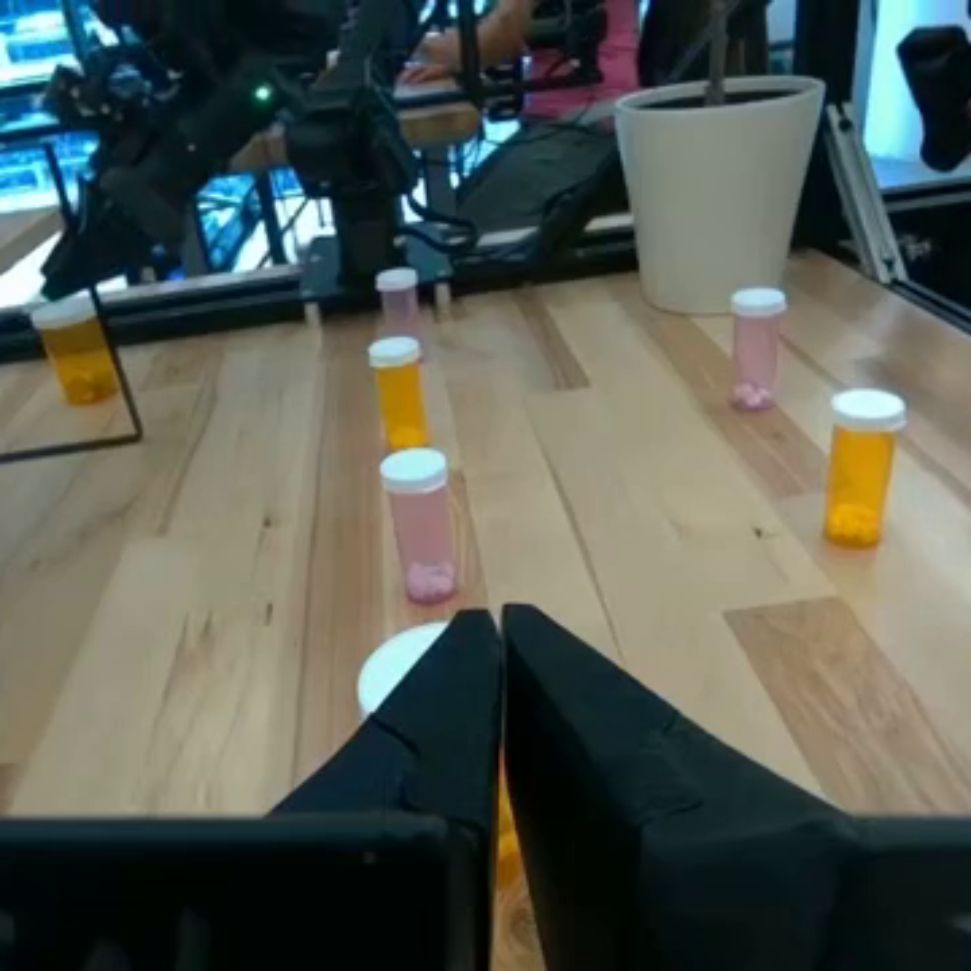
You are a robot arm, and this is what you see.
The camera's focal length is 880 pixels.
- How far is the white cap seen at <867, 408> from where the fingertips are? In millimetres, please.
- I'd put it at 288 millimetres.
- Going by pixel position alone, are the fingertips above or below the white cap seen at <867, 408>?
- In the photo, the fingertips are below the white cap seen at <867, 408>.
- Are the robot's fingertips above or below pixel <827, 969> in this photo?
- The robot's fingertips appear above pixel <827, 969> in the photo.
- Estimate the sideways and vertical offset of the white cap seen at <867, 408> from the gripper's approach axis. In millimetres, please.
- You'd move 167 millimetres right and 29 millimetres down.
